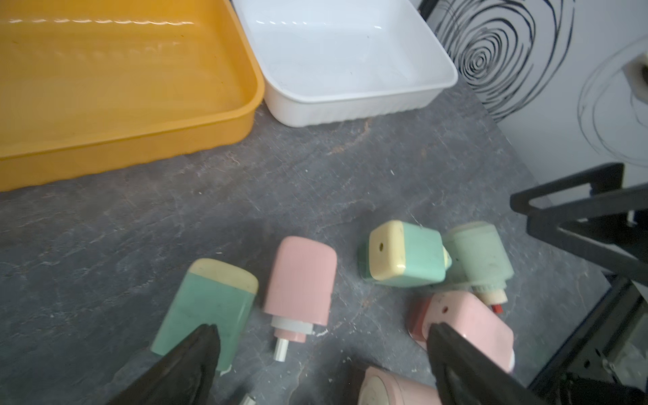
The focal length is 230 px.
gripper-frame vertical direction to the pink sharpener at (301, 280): down
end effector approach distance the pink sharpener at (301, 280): 7.9 cm
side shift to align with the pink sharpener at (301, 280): left: 1.6 cm
